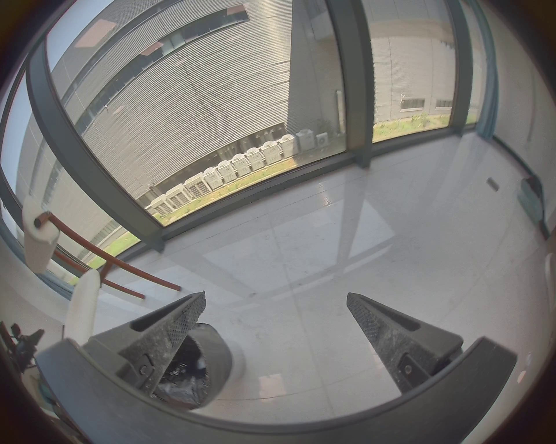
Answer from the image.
How much more distant than the spot at pixel (285, 348) is the spot at pixel (262, 230)?
A) 19.5 in
B) 12.3 in
C) 48.9 in
D) 30.8 in
Answer:
B
